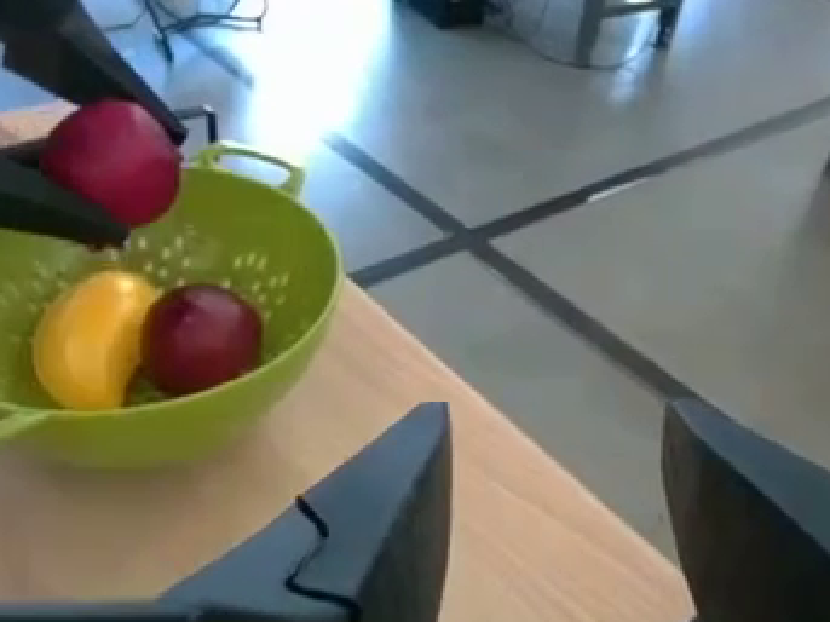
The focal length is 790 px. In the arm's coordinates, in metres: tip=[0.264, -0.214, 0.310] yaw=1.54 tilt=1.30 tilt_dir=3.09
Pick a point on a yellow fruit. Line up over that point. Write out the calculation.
Yellow fruit: at (95, 340)
Going straight down, the gripper lands: below the picture
Error right in the picture: about -0.153 m
Error up in the picture: about 0.156 m
Picture right, in the arm's axes = (cos(yaw), sin(yaw)) = (cos(1.54), sin(1.54)) = (0.031, 1.000)
Picture up, in the arm's axes = (-sin(yaw), cos(yaw)) = (-1.000, 0.031)
Move = error right * picture right + error up * picture up = -0.153 * (0.031, 1.000) + 0.156 * (-1.000, 0.031) = (-0.161, -0.148) m
Target = tip + move = (0.264, -0.214) + (-0.161, -0.148) = (0.103, -0.362) m
Distance to move = sqrt((-0.161)^2 + (-0.148)^2) = 0.219 m
Lined up already (within 0.02 m)? 0.219 >= 0.02, so no
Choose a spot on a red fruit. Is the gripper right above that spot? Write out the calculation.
Red fruit: at (206, 335)
Going straight down, the gripper lands: below the picture
Error right in the picture: about -0.110 m
Error up in the picture: about 0.156 m
Picture right, in the arm's axes = (cos(yaw), sin(yaw)) = (cos(1.54), sin(1.54)) = (0.031, 1.000)
Picture up, in the arm's axes = (-sin(yaw), cos(yaw)) = (-1.000, 0.031)
Move = error right * picture right + error up * picture up = -0.110 * (0.031, 1.000) + 0.156 * (-1.000, 0.031) = (-0.159, -0.105) m
Target = tip + move = (0.264, -0.214) + (-0.159, -0.105) = (0.105, -0.319) m
Distance to move = sqrt((-0.159)^2 + (-0.105)^2) = 0.191 m
Lined up (within 0.02 m)? 0.191 >= 0.02, so no
